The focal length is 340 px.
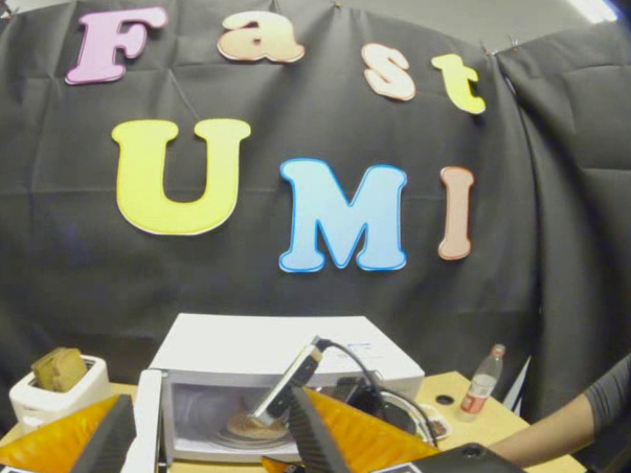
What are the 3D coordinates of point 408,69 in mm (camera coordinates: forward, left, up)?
(998, -369, 636)

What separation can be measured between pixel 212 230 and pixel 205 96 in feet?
1.391

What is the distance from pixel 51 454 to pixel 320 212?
2.818ft

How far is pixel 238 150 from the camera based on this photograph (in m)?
0.830

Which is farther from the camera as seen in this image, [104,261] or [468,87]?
[468,87]

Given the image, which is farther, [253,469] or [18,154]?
[18,154]

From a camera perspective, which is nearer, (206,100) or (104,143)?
(104,143)

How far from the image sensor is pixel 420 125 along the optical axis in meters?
1.005

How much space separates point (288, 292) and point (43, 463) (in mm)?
827

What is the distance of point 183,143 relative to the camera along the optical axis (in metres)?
0.787

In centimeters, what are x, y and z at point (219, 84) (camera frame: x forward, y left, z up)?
(82.2, 23.8, 48.9)

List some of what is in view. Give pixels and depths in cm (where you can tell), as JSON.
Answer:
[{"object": "small bottle", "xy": [482, 383]}, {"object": "microwave oven", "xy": [274, 367], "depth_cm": 47.9}, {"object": "toaster", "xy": [57, 392], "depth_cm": 38.8}]

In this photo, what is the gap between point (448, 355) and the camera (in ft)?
3.461

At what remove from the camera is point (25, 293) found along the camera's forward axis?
59.6 cm

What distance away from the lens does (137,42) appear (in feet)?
2.451

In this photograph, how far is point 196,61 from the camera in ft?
2.628

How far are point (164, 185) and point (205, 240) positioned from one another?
0.621 feet

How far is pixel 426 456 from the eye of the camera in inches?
3.26
